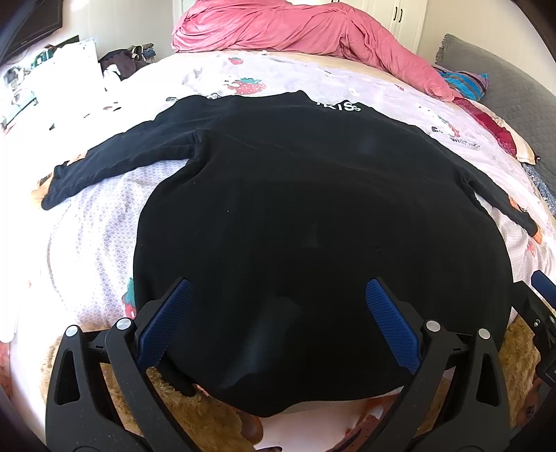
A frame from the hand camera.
Operator: How far back from the lens is the bed at <104, 243>, in inches? No need to be exact. Say it as you would aloud.
Robot: Six inches
Operator: Distance of the spot at pixel <361, 375> from the lens, in inches? No need to be exact. Say it as you would aloud.
Robot: Four inches
Operator: Estimate how far the spot at pixel <341, 51> lies from the spot at pixel <112, 249> in the physical scene. Measure in inches. No need to be exact. Say it as you would aloud.
Robot: Fifty-seven inches
Operator: Could you check if the spot at pixel <112, 249> is closer to the camera than 9 inches? Return a boolean.
Robot: True
